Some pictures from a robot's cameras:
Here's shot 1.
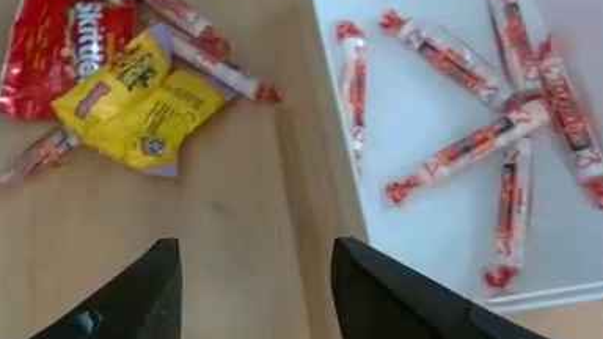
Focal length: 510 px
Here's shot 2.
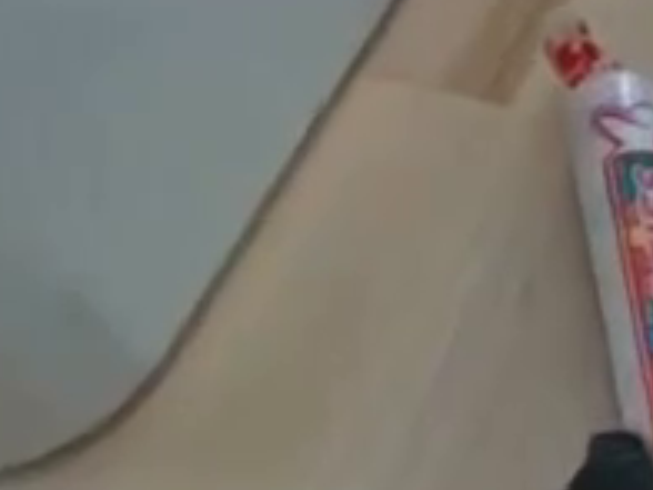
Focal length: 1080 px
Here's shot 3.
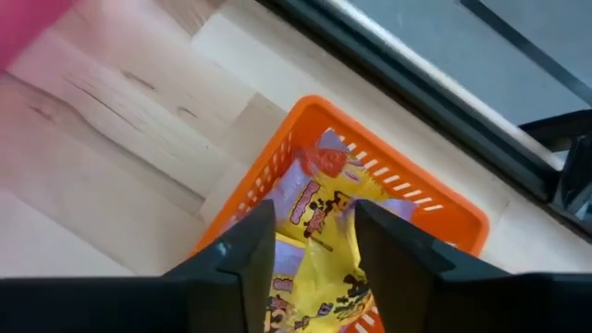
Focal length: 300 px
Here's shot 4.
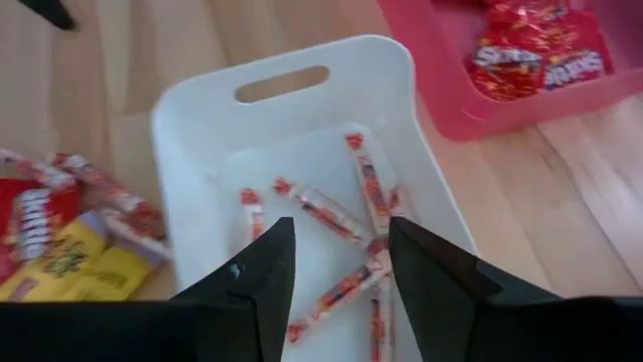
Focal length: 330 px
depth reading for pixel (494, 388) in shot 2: 0.112 metres.
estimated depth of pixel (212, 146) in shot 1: 0.262 metres.
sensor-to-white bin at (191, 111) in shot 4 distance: 0.178 metres.
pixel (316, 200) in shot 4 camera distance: 0.213 metres.
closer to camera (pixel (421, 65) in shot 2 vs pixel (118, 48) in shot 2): Pixel (118, 48) in shot 2.
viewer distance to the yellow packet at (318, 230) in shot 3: 0.148 metres.
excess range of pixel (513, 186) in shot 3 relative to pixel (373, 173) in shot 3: 0.049 metres.
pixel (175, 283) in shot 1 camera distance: 0.088 metres.
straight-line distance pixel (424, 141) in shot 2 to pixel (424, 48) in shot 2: 0.015 metres.
